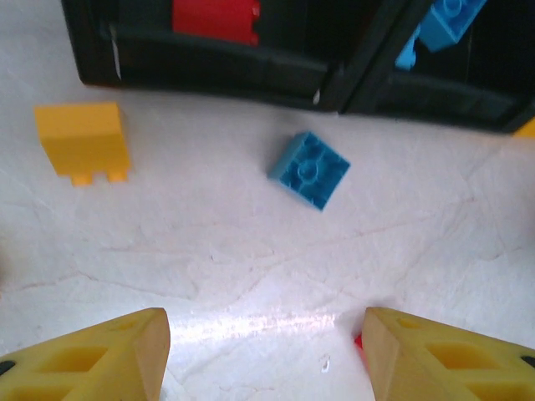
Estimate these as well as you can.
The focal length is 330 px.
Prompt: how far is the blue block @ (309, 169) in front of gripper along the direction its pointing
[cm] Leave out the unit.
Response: 10.9

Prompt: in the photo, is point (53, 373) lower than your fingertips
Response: yes

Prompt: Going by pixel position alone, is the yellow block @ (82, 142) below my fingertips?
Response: no

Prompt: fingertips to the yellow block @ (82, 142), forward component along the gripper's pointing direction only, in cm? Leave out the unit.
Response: 6.6

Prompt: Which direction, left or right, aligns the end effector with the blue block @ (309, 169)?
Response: right

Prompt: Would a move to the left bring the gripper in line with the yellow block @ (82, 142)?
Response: yes

